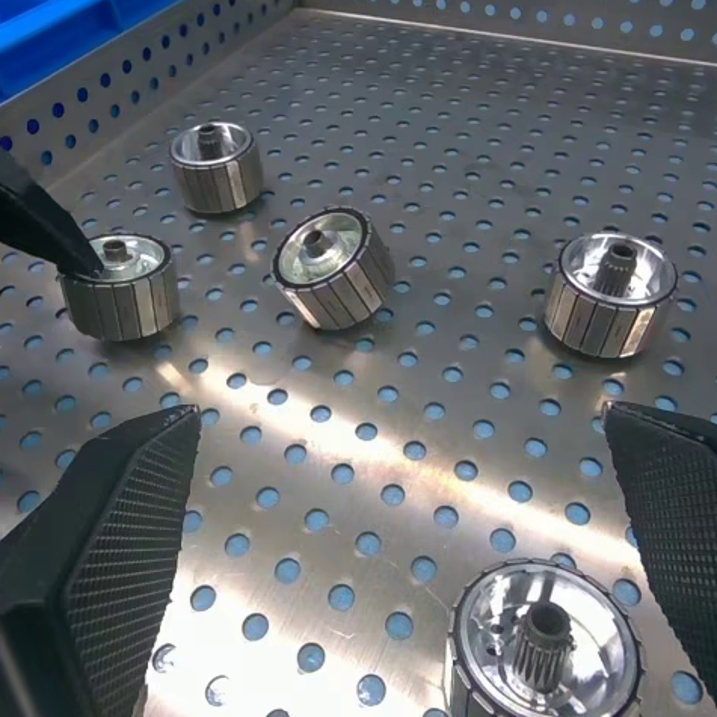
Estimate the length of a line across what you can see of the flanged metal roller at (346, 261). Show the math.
True size ~ 3.7 cm
Endpoints: (290, 300), (379, 240)
Size in the image = sqrt((379 - 290)**2 + (300 - 240)**2) = 107 px
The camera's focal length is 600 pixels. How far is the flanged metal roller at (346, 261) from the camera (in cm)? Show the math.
Distance from the camera = focal length * true size / size in the image = 600 * 3.7 / 107 = 20.7 cm
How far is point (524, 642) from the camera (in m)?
0.116
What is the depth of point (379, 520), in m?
0.173
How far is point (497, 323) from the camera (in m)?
0.221
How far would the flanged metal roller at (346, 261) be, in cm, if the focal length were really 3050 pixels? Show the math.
Distance from the camera = focal length * true size / size in the image = 3050 * 3.7 / 107 = 105.5 cm
